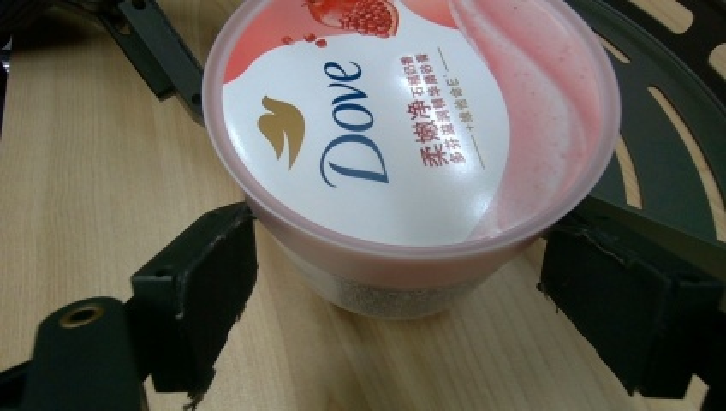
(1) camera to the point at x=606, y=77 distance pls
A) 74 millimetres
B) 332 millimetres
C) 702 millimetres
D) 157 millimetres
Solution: A
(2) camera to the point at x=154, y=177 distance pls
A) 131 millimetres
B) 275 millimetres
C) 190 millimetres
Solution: C
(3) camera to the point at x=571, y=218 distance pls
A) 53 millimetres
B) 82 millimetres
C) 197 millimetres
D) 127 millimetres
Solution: B
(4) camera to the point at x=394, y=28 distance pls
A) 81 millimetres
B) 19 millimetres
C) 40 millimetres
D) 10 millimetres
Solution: A
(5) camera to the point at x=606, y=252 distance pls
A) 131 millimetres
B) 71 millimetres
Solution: B
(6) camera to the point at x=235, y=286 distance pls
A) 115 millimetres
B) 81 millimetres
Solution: B
